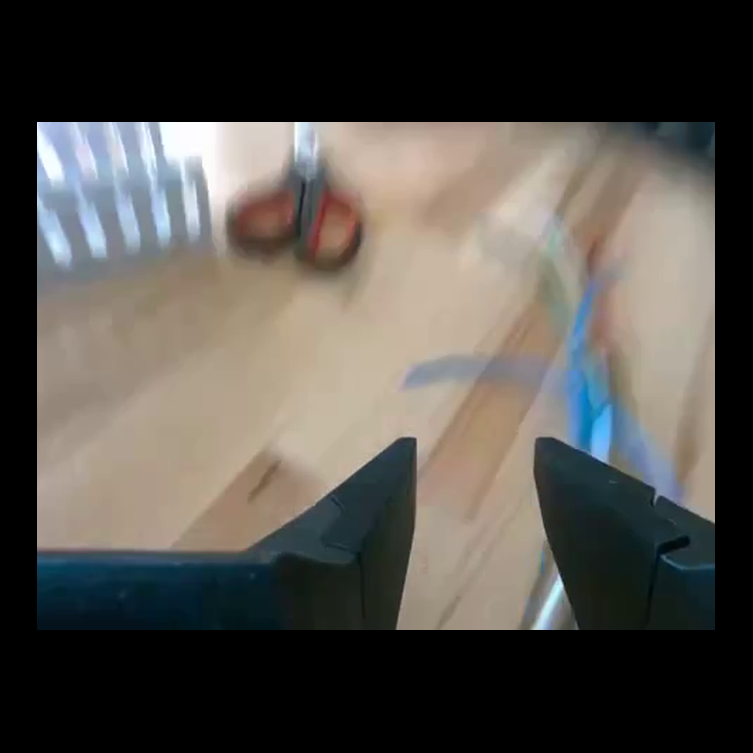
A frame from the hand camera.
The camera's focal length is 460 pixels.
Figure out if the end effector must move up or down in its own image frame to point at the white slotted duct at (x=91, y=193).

Up

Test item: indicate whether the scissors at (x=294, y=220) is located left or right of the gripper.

Left

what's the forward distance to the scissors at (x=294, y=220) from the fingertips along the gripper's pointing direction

~17.1 cm

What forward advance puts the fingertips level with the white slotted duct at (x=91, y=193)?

~10.7 cm

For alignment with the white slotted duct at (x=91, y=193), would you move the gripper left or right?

Left

